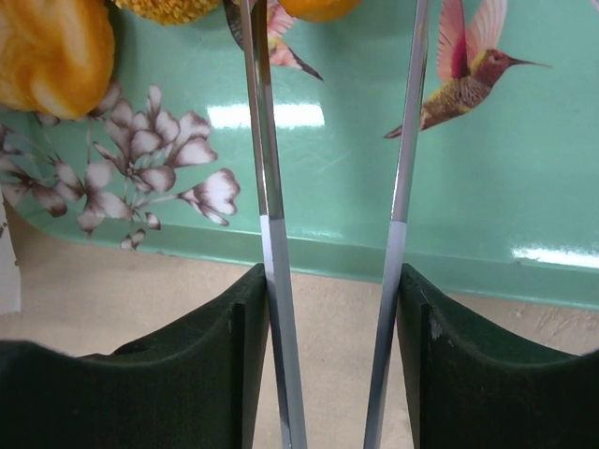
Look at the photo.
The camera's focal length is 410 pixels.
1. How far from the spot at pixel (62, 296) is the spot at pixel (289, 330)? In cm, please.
19.6 cm or so.
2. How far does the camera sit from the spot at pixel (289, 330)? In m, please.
Maybe 0.136 m.
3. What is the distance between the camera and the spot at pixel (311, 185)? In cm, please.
19.5 cm.
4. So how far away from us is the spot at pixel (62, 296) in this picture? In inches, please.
Somewhere near 10.5 in.
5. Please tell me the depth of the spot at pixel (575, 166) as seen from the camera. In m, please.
The depth is 0.157 m.
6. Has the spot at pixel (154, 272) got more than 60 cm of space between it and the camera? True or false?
False
